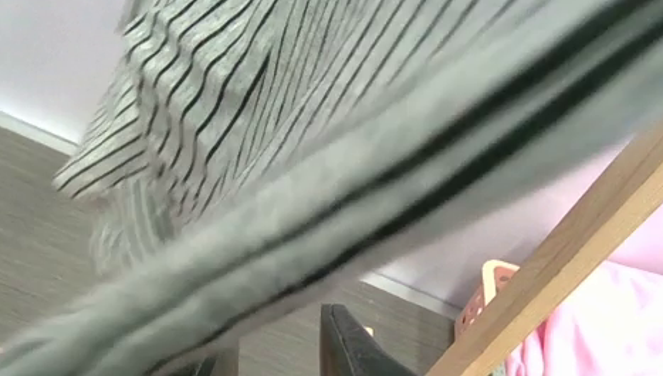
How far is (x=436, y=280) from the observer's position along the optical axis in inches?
23.94

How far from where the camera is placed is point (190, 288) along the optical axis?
0.074m

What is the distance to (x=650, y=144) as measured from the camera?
0.225 m

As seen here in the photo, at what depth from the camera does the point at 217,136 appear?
158 mm

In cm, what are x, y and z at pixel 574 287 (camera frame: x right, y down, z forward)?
(9.8, 4.1, 25.4)

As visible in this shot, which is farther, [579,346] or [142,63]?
[579,346]

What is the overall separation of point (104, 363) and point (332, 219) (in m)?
0.034

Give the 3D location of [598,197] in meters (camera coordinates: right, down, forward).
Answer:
(0.102, 0.004, 0.244)

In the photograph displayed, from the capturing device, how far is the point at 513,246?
56.7 cm

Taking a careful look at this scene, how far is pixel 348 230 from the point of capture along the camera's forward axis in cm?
7.3

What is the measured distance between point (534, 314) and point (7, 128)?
514mm

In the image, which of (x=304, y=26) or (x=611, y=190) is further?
(x=611, y=190)

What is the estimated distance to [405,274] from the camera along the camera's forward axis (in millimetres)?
609

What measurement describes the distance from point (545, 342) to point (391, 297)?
0.152 meters

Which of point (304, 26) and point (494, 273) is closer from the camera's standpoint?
point (304, 26)

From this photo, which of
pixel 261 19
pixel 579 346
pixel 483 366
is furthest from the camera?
pixel 579 346

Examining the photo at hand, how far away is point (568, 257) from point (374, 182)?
0.202 meters

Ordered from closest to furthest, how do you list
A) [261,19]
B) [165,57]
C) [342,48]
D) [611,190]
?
[342,48]
[261,19]
[165,57]
[611,190]

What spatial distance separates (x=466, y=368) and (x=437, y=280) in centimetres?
30.8

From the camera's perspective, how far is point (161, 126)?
17.9 cm

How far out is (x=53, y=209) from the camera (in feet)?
1.714

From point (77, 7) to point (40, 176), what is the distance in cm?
15.3

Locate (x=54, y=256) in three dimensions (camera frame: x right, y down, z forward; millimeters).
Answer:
(-229, 56, 489)
